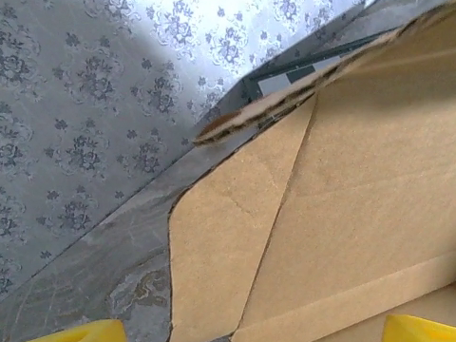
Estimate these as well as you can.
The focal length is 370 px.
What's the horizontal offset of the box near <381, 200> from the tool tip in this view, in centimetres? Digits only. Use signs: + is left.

-6.7

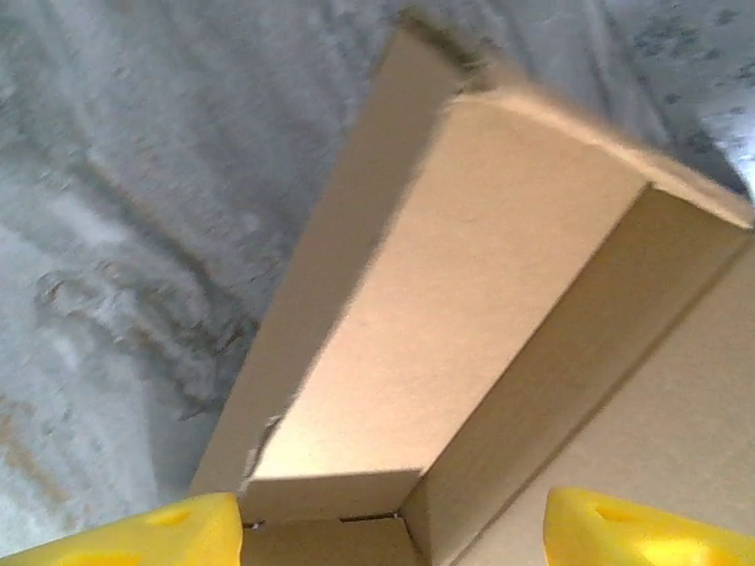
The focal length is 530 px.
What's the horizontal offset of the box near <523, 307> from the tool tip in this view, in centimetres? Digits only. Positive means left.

-7.1

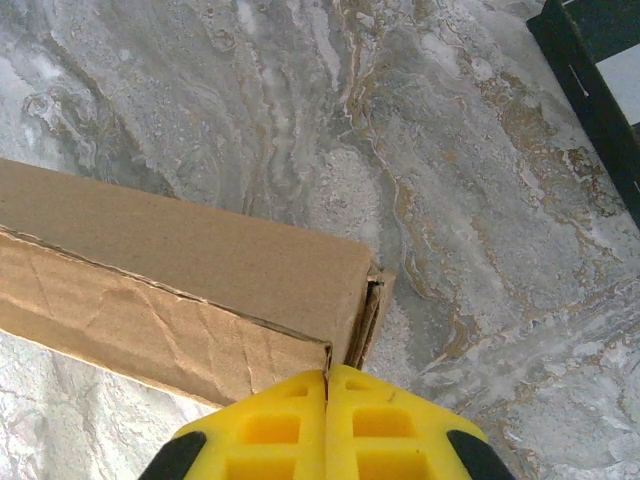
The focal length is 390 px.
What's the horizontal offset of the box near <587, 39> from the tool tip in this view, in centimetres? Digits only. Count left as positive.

-14.9

